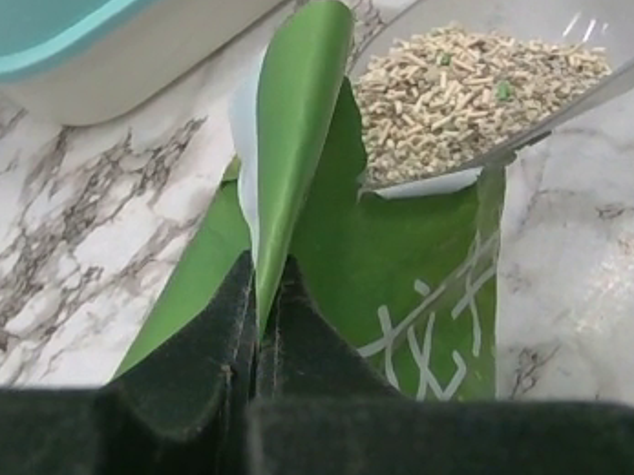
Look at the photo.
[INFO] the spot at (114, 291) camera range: 17.2 inches
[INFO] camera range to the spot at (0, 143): 20.9 inches
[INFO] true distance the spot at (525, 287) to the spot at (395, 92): 7.5 inches
